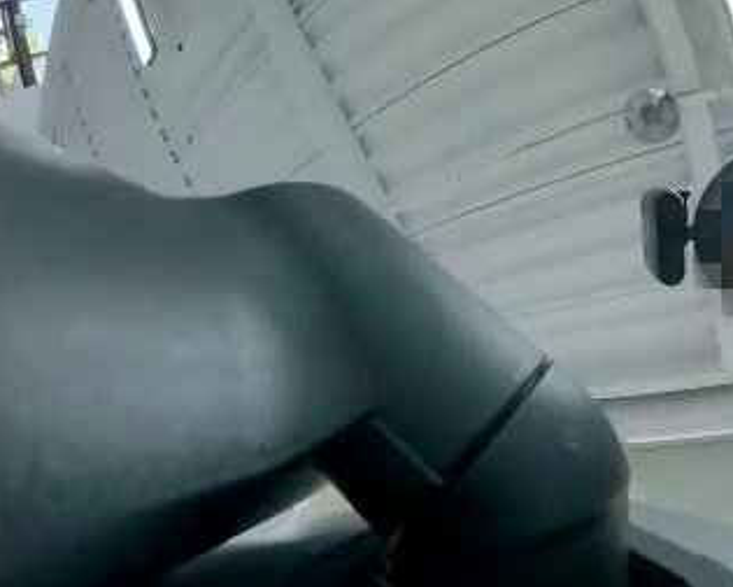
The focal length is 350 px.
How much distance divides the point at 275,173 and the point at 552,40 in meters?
2.037

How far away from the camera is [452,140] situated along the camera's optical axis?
6.079 feet

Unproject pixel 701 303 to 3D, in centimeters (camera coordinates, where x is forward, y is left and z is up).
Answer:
(135.5, -181.2, -2.0)

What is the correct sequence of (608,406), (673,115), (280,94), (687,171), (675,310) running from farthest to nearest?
1. (280,94)
2. (608,406)
3. (675,310)
4. (687,171)
5. (673,115)

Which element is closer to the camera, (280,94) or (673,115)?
(673,115)

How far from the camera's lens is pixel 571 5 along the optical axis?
3.877 ft

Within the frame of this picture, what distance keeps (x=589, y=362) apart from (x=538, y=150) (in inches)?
55.61

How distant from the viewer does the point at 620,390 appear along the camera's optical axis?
1.783m

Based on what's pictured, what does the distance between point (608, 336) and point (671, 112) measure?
4.612ft

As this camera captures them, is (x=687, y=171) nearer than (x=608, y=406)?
Yes

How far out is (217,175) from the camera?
310.3 centimetres

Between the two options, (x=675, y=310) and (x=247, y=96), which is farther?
(x=247, y=96)

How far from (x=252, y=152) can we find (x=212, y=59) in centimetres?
78.4

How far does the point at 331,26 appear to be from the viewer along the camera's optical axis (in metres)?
1.913

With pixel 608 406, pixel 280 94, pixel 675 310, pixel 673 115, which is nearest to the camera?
pixel 673 115

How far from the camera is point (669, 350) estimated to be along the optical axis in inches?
62.34

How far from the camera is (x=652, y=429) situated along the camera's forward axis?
1.509 m

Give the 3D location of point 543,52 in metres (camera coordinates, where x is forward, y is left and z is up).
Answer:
(1.367, -0.739, 1.182)

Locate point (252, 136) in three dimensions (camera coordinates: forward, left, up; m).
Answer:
(2.644, 0.883, 1.145)

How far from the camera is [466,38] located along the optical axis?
5.060ft

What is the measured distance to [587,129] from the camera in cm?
139.7

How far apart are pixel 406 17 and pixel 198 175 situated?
2343mm

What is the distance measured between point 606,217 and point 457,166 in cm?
87.7
